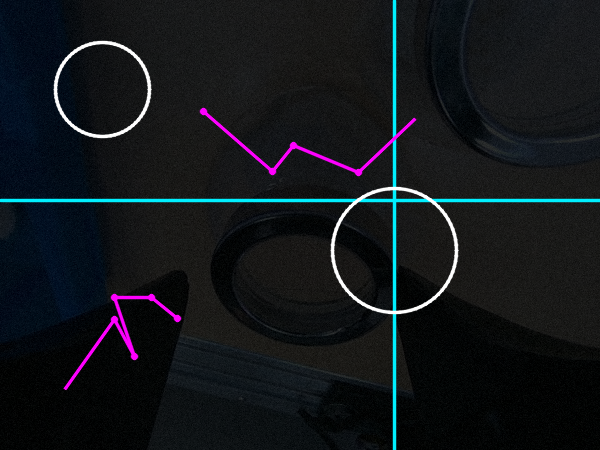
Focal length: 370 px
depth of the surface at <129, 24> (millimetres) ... 180
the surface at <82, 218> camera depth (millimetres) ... 220
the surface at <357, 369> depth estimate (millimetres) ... 332
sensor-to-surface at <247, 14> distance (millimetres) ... 171
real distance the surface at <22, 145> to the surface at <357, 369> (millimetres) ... 293
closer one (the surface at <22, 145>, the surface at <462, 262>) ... surface at <22, 145>
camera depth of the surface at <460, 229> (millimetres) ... 229
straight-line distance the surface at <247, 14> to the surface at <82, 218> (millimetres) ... 150
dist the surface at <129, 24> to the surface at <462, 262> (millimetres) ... 236
